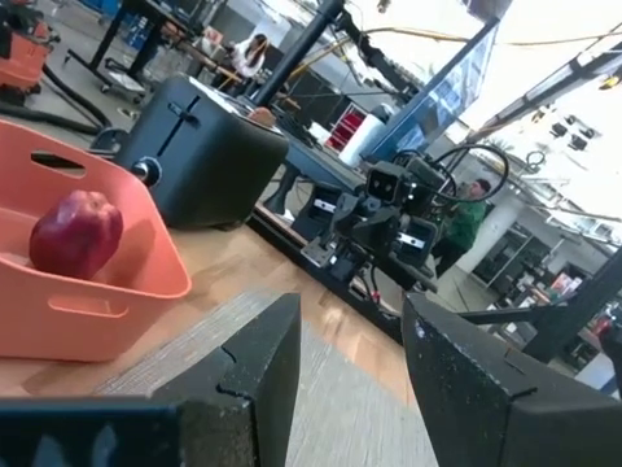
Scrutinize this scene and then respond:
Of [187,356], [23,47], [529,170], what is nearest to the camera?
[187,356]

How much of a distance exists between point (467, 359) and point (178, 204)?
52.3 cm

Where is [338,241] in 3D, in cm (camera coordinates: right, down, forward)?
(5.9, 1.8, 89.3)

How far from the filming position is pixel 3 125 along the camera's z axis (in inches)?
13.52

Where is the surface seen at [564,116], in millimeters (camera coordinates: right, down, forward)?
(2551, -1180, 4179)

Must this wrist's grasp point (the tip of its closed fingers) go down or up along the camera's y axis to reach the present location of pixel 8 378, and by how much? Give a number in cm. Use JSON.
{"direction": "down", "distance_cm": 6.9}

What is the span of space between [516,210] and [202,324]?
15.722 ft

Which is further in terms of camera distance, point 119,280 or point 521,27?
point 521,27

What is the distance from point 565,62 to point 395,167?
3090 millimetres

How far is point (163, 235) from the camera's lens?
0.36 meters

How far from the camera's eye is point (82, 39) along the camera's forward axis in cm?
523.6

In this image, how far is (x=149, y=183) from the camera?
21.36 inches

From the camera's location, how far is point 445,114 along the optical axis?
1.31 m

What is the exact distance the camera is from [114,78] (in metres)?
4.86

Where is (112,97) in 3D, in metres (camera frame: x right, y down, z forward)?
(-2.146, -1.461, 4.537)

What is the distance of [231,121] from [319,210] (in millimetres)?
199

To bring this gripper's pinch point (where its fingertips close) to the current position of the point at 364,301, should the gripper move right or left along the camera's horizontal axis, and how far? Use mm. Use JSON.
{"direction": "right", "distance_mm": 88}

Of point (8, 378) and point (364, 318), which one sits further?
point (364, 318)

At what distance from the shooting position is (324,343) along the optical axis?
0.57 metres

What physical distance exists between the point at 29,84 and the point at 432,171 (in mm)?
3504

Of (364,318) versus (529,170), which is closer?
(364,318)

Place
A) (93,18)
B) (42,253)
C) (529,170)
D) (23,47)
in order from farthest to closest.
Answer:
(93,18) > (529,170) > (23,47) > (42,253)

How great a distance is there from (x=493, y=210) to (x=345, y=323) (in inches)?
175.28

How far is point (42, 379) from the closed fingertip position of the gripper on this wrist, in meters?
0.26

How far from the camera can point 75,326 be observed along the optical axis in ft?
0.88

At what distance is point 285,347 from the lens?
8.0 centimetres

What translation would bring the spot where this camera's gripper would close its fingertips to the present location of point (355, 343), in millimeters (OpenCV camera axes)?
(58, 149, 537)
